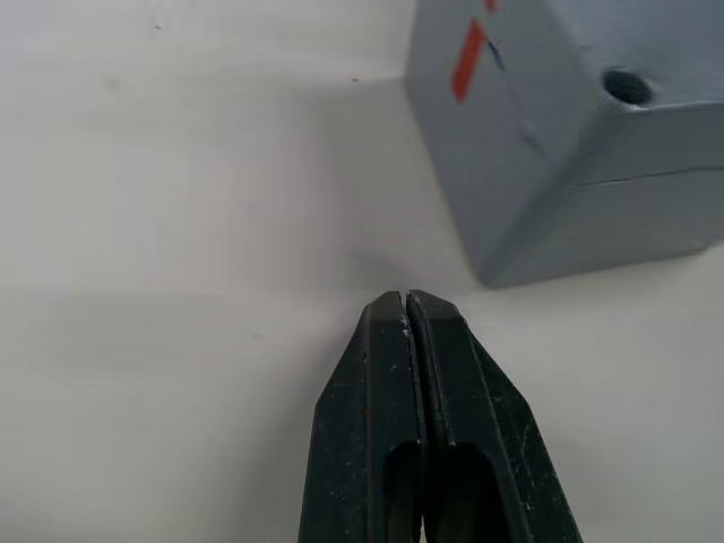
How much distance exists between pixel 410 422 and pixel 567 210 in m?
0.052

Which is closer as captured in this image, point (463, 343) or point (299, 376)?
point (463, 343)

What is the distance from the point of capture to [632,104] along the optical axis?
0.068 meters

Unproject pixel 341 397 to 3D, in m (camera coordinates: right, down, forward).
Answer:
(-0.003, 0.019, 0.066)

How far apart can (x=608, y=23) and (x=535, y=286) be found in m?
0.063

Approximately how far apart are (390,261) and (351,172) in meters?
0.031

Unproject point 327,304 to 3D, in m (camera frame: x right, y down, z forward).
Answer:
(-0.008, 0.009, 0.109)

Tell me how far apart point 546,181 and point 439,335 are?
37 mm

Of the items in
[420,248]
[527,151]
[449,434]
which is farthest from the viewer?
[420,248]

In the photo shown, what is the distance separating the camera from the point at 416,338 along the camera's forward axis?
0.247 feet

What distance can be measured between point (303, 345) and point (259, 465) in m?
0.027

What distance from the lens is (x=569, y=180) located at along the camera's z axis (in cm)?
8.0

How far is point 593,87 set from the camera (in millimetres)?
70

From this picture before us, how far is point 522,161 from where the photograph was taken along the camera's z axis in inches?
3.51

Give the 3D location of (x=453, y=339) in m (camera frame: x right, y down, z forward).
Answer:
(0.015, 0.011, 0.072)

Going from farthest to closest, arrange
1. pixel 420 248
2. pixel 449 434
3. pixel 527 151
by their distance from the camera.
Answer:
pixel 420 248, pixel 527 151, pixel 449 434

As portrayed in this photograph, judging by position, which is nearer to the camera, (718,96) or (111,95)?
(718,96)

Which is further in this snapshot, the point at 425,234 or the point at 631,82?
the point at 425,234

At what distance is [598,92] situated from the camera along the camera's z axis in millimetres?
70

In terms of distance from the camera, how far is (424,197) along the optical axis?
129 mm

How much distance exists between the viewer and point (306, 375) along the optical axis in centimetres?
10.0

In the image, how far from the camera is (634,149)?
0.240ft
